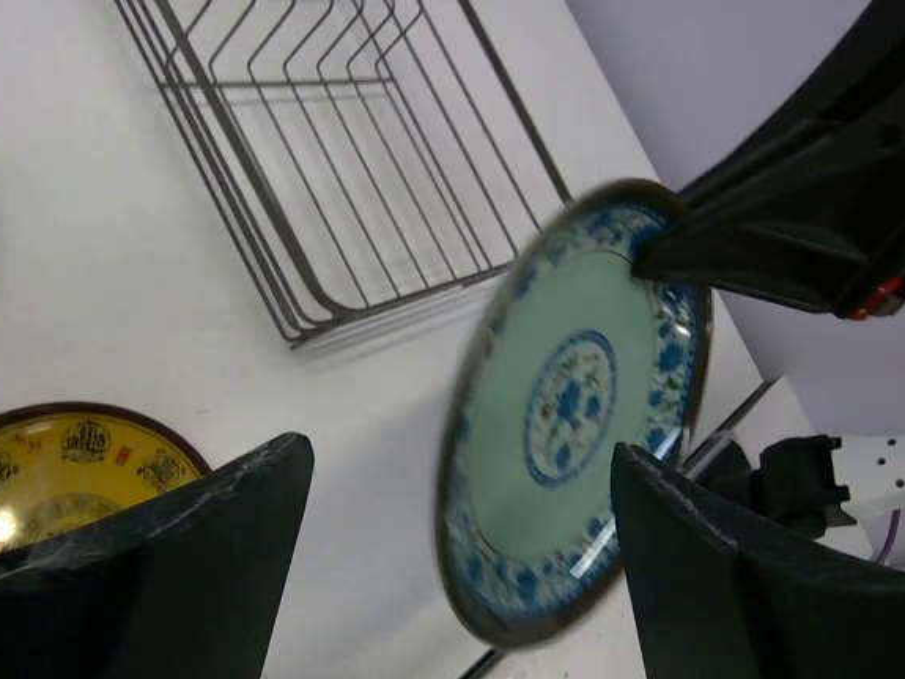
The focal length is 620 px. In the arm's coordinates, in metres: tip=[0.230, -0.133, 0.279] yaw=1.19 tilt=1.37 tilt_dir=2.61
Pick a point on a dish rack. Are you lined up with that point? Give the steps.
Dish rack: pixel (375, 164)
Where the gripper would land if it went straight down: (445, 458)
Gap right in the image: about 0.077 m (as if seen from straight overhead; perspective puts the point's pixel left of the landing spot)
Gap up in the image: about 0.341 m
Image right, in the arm's axes = (cos(yaw), sin(yaw)) = (cos(1.19), sin(1.19)) = (0.372, 0.928)
Image up, in the arm's axes = (-sin(yaw), cos(yaw)) = (-0.928, 0.372)
Move = gap right * image right + gap up * image up = 0.077 * (0.372, 0.928) + 0.341 * (-0.928, 0.372) = (-0.288, 0.198) m
New position = tip + move = (0.230, -0.133) + (-0.288, 0.198) = (-0.058, 0.065) m
Distance to move = sqrt((-0.288)^2 + 0.198^2) = 0.349 m
Lined up (within 0.02 m)? 0.349 >= 0.02, so no
